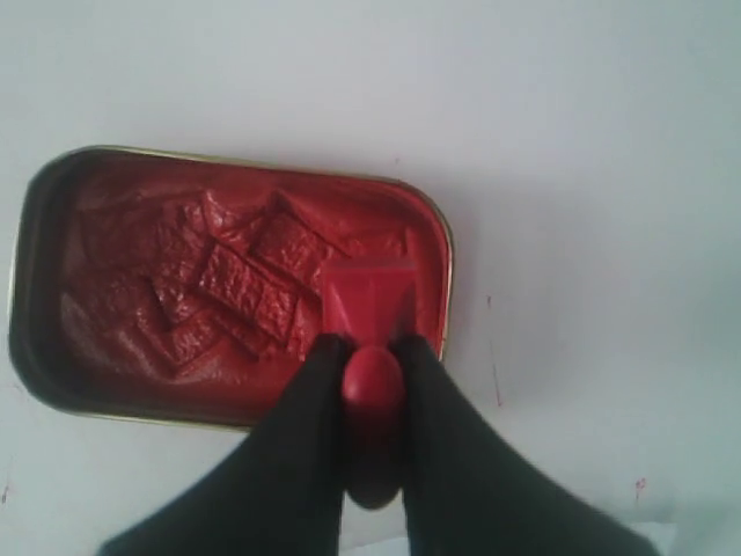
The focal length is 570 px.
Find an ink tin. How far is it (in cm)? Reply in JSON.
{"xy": [175, 291], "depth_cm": 18.7}
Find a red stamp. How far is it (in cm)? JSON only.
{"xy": [368, 304], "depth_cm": 11.0}
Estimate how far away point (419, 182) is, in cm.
19.9
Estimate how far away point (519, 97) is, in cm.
20.0
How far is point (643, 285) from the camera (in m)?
0.198
